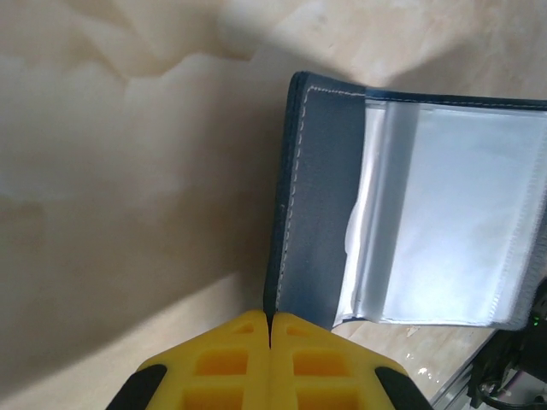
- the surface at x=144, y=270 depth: 93 millimeters
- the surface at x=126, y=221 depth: 86 millimeters
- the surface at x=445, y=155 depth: 131 millimeters
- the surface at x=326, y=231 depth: 113 millimeters
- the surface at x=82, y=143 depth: 75 millimeters
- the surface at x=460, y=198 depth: 137 millimeters
